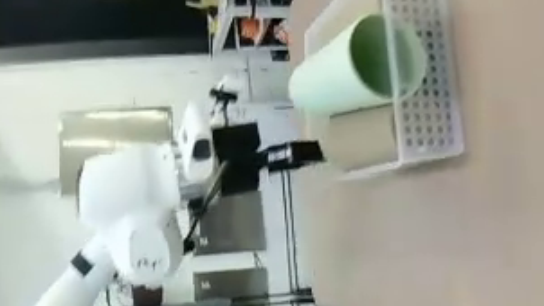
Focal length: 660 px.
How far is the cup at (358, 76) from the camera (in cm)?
62.7
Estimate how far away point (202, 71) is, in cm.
443.4
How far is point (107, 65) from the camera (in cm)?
433.1
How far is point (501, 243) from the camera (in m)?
0.560
